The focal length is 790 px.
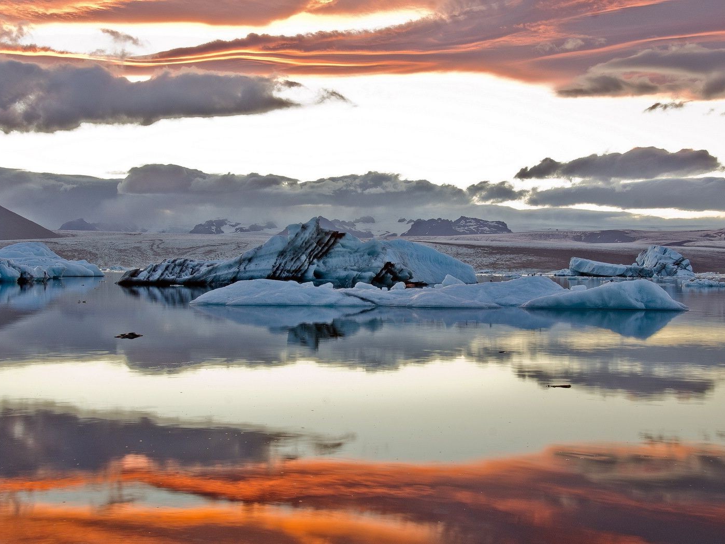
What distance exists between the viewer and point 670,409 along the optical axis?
8217 millimetres

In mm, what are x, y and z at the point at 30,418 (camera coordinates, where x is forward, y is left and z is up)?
(7564, 3175, -1406)

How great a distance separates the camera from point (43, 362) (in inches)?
454

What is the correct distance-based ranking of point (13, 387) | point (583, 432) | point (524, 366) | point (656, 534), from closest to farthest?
point (656, 534) < point (583, 432) < point (13, 387) < point (524, 366)

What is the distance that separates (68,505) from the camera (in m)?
5.04

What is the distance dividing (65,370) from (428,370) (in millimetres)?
4957

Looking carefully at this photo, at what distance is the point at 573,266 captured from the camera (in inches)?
2158

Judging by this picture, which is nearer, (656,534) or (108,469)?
(656,534)

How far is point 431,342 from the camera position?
1428 centimetres

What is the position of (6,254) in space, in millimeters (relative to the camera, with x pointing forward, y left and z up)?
(47396, 21353, 1038)

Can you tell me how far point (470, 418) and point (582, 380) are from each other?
9.72ft

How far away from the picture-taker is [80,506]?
16.5 ft

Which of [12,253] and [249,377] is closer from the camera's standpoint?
[249,377]

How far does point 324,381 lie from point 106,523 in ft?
17.5

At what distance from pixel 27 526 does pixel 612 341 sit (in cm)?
1202

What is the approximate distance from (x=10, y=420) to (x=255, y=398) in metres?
2.47

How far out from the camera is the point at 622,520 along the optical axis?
4.85 m

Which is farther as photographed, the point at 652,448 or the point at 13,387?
the point at 13,387

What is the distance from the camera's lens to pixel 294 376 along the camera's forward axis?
10.2m

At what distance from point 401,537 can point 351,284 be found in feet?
92.6

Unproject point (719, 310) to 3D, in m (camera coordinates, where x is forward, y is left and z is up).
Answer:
(23.36, -10.54, -1.14)

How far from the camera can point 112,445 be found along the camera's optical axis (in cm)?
654

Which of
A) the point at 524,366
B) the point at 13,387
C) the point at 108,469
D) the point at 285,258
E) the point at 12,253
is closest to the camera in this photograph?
the point at 108,469
